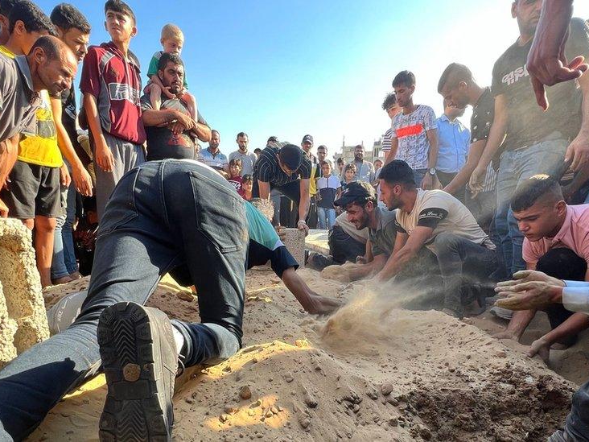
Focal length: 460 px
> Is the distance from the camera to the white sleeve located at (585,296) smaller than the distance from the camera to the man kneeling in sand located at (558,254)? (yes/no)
yes
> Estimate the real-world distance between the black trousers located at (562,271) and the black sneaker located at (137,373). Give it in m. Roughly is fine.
1.74
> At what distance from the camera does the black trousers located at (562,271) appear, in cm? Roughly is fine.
197
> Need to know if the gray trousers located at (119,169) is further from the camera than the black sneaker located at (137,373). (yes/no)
yes
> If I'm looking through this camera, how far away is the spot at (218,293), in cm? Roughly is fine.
141
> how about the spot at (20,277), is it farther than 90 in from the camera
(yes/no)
no
